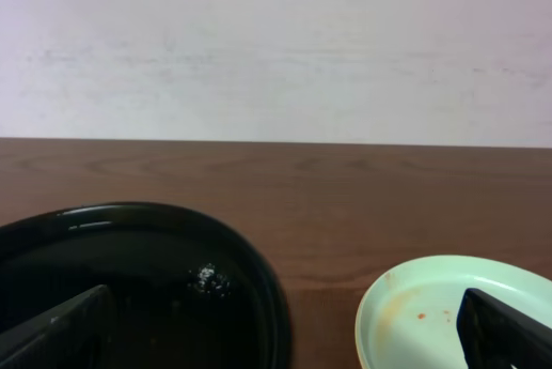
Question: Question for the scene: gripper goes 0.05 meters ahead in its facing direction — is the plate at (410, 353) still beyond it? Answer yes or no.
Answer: yes

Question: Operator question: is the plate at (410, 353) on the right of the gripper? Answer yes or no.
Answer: yes

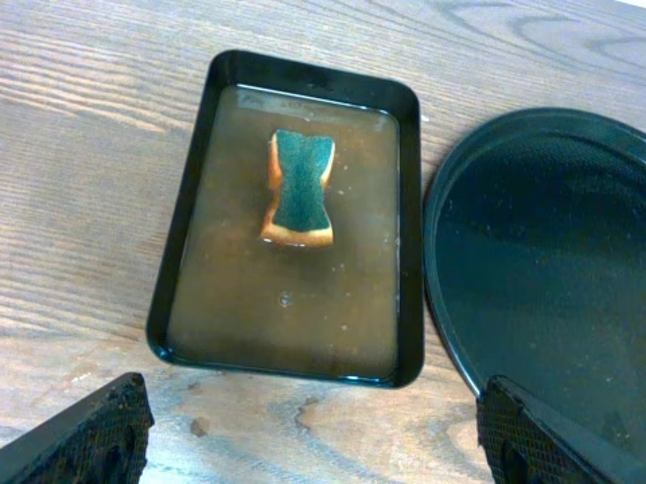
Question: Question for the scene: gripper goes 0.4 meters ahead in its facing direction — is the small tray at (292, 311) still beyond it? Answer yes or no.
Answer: no

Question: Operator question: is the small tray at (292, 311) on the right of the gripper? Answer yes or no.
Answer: no

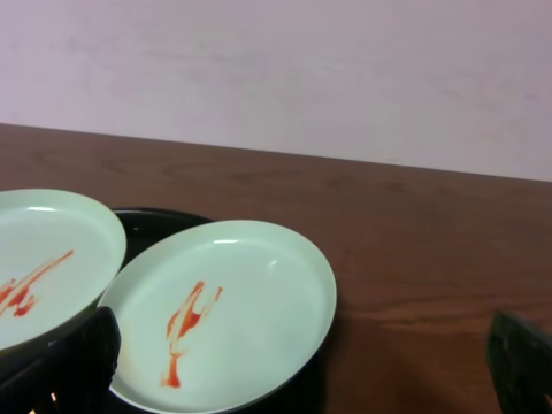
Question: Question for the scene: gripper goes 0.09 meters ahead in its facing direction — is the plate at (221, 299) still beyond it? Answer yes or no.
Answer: yes

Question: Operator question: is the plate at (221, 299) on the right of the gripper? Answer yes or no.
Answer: no

